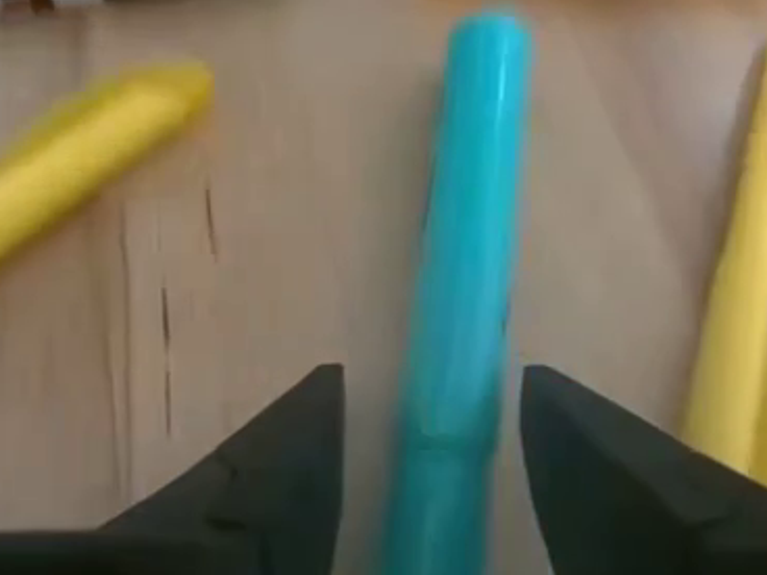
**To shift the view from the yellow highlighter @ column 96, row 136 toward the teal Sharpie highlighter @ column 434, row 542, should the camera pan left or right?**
Right.

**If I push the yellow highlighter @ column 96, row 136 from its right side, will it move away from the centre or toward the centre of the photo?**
Away from the centre.

